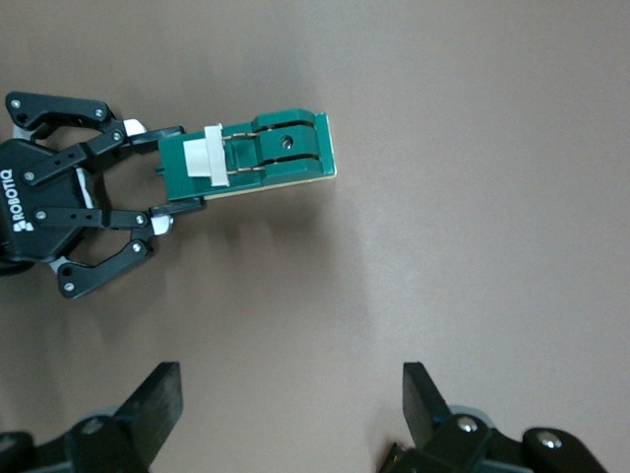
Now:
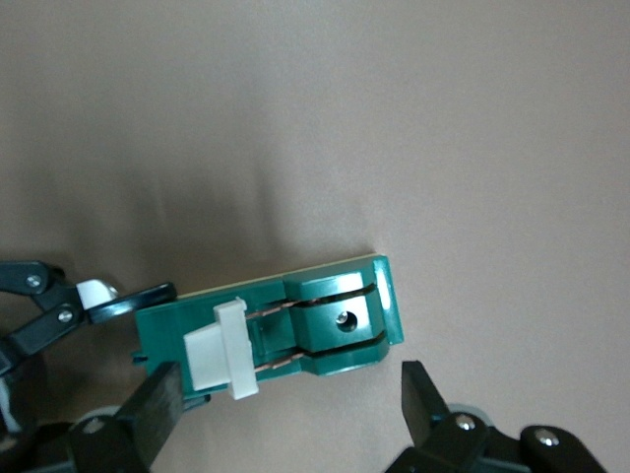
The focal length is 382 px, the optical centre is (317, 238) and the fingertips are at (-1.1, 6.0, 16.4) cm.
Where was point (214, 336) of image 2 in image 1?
[201, 144]
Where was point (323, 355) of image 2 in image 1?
[269, 163]
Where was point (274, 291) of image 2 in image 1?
[244, 126]
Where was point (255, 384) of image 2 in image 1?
[226, 179]
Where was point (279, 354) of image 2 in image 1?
[245, 167]
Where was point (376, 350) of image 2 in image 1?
[306, 163]
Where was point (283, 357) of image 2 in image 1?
[248, 170]
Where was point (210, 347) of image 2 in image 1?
[199, 151]
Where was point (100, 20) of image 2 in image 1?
out of view
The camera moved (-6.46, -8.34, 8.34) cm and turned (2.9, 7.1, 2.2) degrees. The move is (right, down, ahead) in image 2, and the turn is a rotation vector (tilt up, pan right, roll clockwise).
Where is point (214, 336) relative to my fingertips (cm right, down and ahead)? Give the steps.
Match in image 1: (201, 144)
Lens distortion: small
Without the rotation = (201, 144) rotated by (-2.9, -7.1, -2.2) degrees = (145, 166)
Parallax in y = 166 - 336 = -170 px
Pixels from centre = 166 - 238 = -72 px
Depth = (focal length * move down - pixels from centre * move ahead) / parallax = (382 * (-8.34) - (-72) * 8.34) / (-170) = (-3185.88 - (-600.48)) / (-170) = -2585.4 / (-170) = 15.2 cm
Right of the camera = (x - centre x) * depth / focal length = (214 - 317) * 15.2 / 382 = -4.1 cm
Down from the camera = (y - centre y) * depth / focal length = (336 - 238) * 15.2 / 382 = 3.9 cm
From the fingertips = (right, down, depth) - fingertips = (-4.1, 3.9, 15.2) - (-1.1, 6.0, 16.4) = (-3.0, -2.1, -1.2) cm
Between the fingers? no
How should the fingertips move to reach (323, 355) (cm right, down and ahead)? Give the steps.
Match in image 1: (269, 163)
Lens distortion: small
Without the rotation = (269, 163) rotated by (-2.9, -7.1, -2.2) degrees = (218, 184)
Parallax in y = 184 - 355 = -171 px
Pixels from centre = 184 - 238 = -54 px
Depth = (focal length * move down - pixels from centre * move ahead) / parallax = (382 * (-8.34) - (-54) * 8.34) / (-171) = (-3185.88 - (-450.36)) / (-171) = -2735.52 / (-171) = 16.0 cm
Right of the camera = (x - centre x) * depth / focal length = (323 - 317) * 16.0 / 382 = 0.3 cm
Down from the camera = (y - centre y) * depth / focal length = (355 - 238) * 16.0 / 382 = 4.9 cm
From the fingertips = (right, down, depth) - fingertips = (0.3, 4.9, 16.0) - (-1.1, 6.0, 16.4) = (1.4, -1.1, -0.4) cm
Between the fingers? maybe
